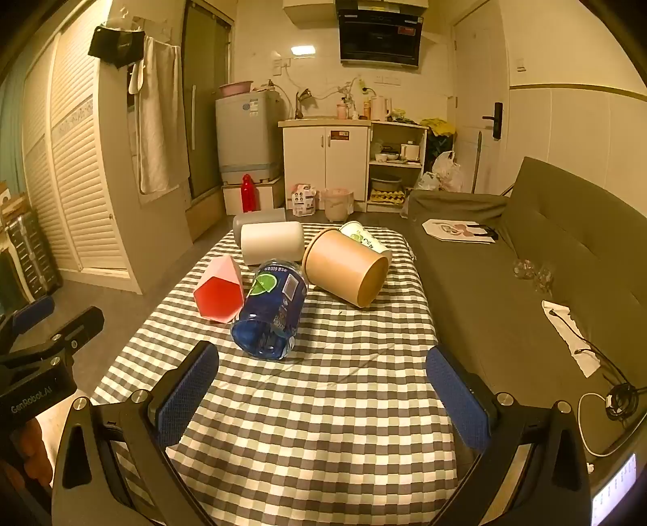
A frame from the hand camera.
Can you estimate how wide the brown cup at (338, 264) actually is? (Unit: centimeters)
I'd estimate 7.2 cm.

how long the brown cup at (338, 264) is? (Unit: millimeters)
close to 110 mm

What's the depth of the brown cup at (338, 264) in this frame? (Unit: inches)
That's 12.0 in.

